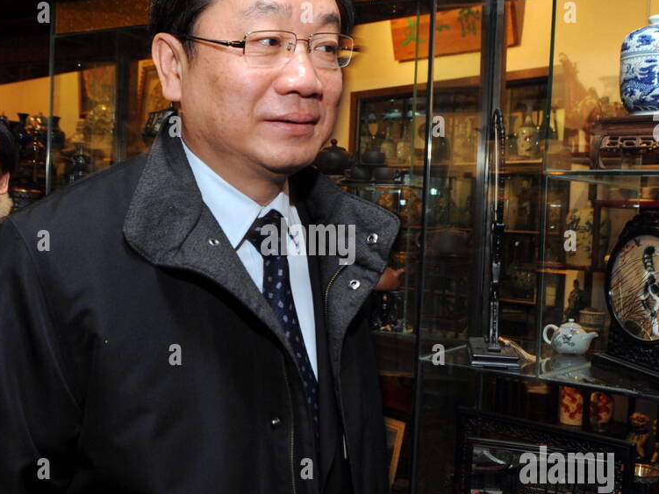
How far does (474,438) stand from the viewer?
2099 mm

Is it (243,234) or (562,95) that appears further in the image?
(562,95)

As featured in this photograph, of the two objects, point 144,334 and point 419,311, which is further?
point 419,311

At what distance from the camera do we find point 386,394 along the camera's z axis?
10.4 ft

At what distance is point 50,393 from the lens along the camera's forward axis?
97 cm

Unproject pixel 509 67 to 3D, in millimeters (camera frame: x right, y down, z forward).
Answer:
(545, -543, 2344)

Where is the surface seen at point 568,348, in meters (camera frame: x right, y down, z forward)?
(0.66, 0.29, 2.12)

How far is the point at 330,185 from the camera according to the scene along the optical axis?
4.44ft

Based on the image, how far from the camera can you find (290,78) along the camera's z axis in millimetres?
1091

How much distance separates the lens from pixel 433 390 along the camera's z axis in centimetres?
226

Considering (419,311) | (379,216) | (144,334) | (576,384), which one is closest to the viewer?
(144,334)

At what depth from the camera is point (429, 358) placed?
7.42 feet

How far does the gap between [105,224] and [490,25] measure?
1.69m

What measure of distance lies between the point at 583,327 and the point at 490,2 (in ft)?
3.37

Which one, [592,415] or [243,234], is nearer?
[243,234]

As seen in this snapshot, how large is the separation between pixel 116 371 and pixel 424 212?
1470 millimetres

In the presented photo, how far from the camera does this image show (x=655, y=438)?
2.15 meters

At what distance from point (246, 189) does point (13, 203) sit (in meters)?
3.19

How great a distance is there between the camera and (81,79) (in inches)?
154

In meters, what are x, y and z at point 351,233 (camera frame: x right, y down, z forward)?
(0.04, -0.02, 1.29)

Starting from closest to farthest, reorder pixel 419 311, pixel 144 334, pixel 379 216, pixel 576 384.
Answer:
pixel 144 334 → pixel 379 216 → pixel 576 384 → pixel 419 311

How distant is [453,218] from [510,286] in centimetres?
27

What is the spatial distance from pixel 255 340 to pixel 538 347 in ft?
4.39
